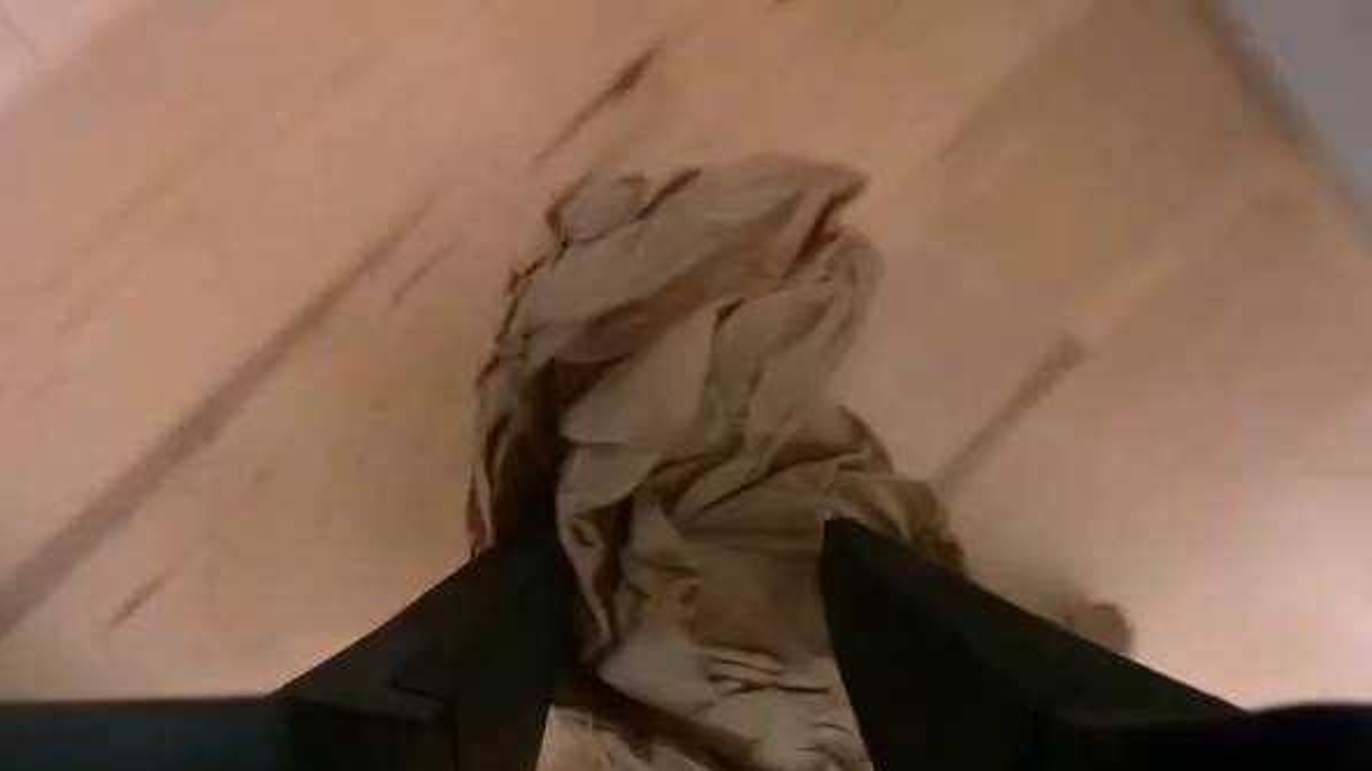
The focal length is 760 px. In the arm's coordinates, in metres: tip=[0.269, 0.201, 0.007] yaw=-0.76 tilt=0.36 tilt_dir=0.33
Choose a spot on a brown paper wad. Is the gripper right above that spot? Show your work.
Brown paper wad: pixel (676, 465)
Spot straight below the gripper: (702, 554)
Gap right in the image: about -0.004 m
Gap up in the image: about 0.013 m
Image right, in the arm's axes = (cos(yaw), sin(yaw)) = (cos(-0.76), sin(-0.76)) = (0.725, -0.689)
Image up, in the arm's axes = (-sin(yaw), cos(yaw)) = (0.689, 0.725)
Move = gap right * image right + gap up * image up = -0.004 * (0.725, -0.689) + 0.013 * (0.689, 0.725) = (0.006, 0.012) m
New position = tip + move = (0.269, 0.201) + (0.006, 0.012) = (0.275, 0.213) m
Length of the move = sqrt(0.006^2 + 0.012^2) = 0.013 m
Lined up (within 0.02 m)? 0.013 < 0.02, so yes
